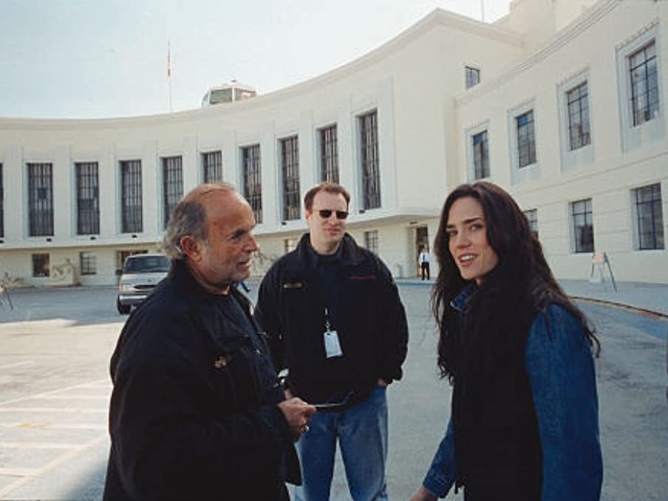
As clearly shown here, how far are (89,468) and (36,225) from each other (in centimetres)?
4525

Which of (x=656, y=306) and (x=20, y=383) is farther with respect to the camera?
(x=656, y=306)

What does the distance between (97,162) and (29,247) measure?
31.4 feet

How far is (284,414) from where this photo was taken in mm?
1491

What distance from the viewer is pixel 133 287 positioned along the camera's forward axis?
1461 centimetres

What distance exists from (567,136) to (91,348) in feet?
61.0

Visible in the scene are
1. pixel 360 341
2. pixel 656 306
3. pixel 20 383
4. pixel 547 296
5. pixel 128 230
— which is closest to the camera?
pixel 547 296

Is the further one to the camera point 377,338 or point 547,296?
point 377,338

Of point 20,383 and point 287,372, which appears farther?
point 20,383

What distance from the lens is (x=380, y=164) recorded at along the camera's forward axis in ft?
97.0

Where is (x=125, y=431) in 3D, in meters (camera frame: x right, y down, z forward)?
(-0.57, 0.50, 1.22)

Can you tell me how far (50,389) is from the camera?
606 centimetres

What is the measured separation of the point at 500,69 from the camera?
2797cm

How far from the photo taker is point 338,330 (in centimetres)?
259

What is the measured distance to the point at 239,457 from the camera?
1.33 meters

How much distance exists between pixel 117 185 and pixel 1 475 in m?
42.3

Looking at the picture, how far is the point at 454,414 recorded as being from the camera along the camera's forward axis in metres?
1.59

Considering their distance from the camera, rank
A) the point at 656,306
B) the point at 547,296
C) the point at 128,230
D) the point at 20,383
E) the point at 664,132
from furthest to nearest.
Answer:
the point at 128,230 > the point at 664,132 > the point at 656,306 > the point at 20,383 > the point at 547,296

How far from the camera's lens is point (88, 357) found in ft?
26.8

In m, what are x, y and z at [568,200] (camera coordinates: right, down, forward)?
(9.61, -2.04, 18.03)

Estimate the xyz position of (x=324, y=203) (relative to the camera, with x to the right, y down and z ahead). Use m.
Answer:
(-0.06, -0.29, 2.75)

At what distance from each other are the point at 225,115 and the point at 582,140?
30047mm

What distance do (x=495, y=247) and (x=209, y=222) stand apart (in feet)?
3.33
